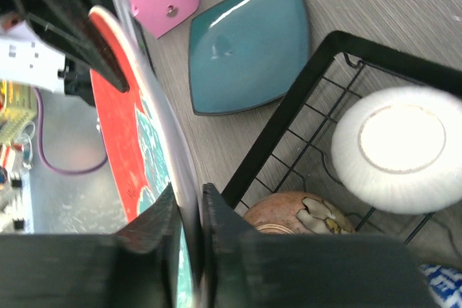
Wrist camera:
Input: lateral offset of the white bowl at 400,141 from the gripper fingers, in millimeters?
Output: Probably 160 millimeters to the right.
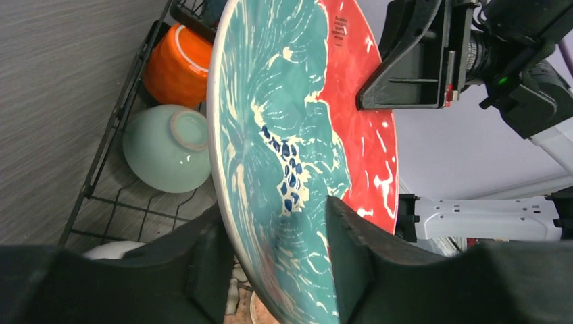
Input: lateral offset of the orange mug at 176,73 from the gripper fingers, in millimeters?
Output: Probably 130 millimeters to the left.
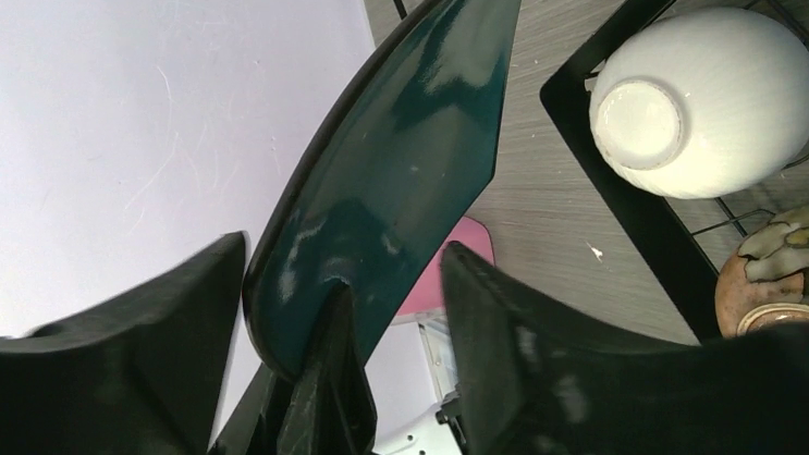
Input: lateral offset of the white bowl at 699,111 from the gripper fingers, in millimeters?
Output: Probably 188 millimeters to the right.
